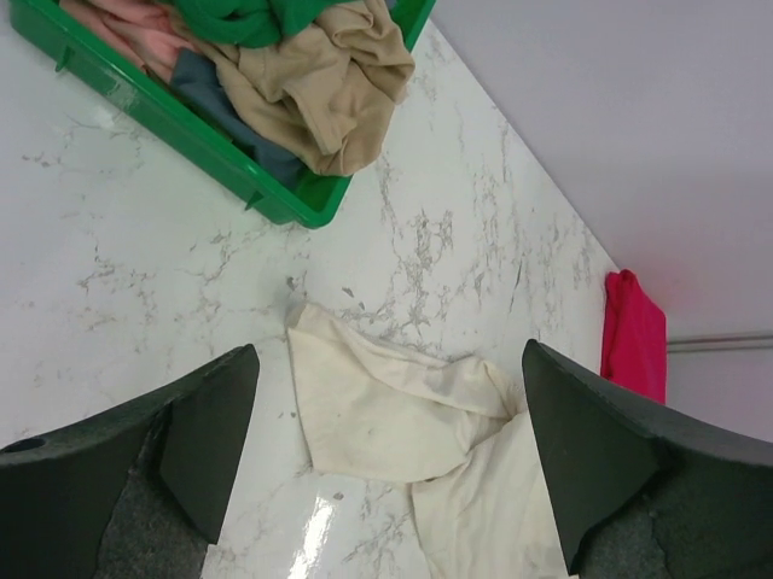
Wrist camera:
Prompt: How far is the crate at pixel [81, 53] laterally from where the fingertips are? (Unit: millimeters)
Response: 184 millimeters left

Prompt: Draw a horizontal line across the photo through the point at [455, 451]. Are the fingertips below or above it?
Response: above

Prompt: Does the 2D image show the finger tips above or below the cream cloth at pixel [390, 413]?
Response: above

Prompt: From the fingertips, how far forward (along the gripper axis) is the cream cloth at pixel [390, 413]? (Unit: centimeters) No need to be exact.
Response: 12 centimeters

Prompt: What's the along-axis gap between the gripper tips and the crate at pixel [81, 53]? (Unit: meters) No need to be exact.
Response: 0.21 meters

